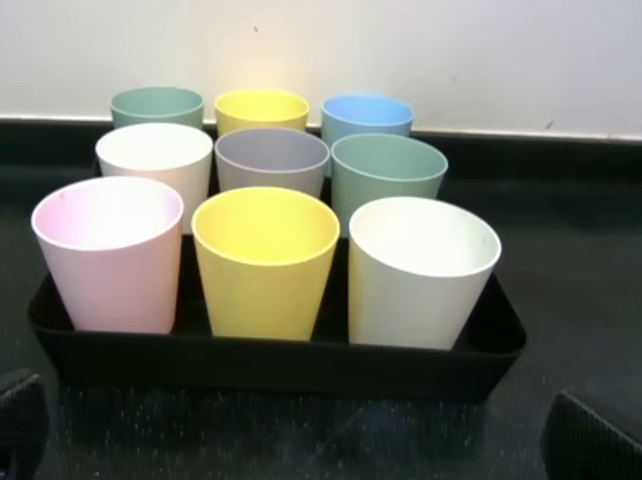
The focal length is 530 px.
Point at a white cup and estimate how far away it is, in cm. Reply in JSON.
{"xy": [426, 249], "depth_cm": 29.7}
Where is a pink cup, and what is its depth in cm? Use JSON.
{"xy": [105, 220], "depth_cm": 30.1}
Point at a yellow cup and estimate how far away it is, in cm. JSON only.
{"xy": [267, 228], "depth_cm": 30.2}
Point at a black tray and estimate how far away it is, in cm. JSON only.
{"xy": [188, 357], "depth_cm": 27.4}
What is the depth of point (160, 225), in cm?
29.8
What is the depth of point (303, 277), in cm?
24.8
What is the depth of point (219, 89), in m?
0.465
